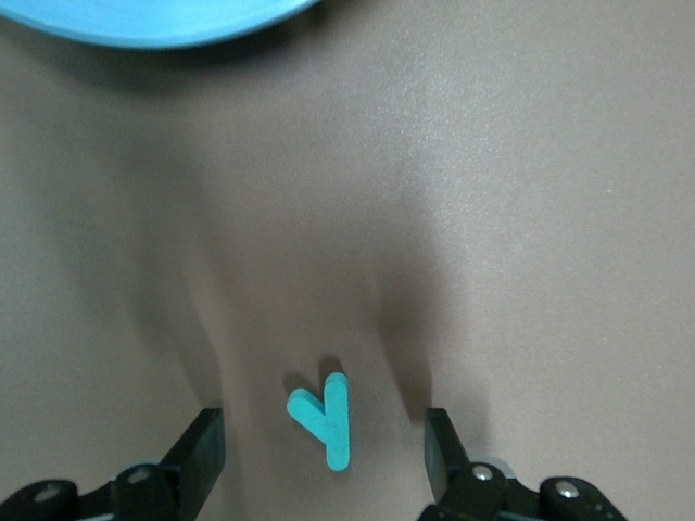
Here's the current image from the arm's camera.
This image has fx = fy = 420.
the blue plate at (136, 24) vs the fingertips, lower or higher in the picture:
Higher
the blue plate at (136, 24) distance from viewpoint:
120 mm
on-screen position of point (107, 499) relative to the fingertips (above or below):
Below
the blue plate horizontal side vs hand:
Left
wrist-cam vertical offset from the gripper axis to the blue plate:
135 mm up
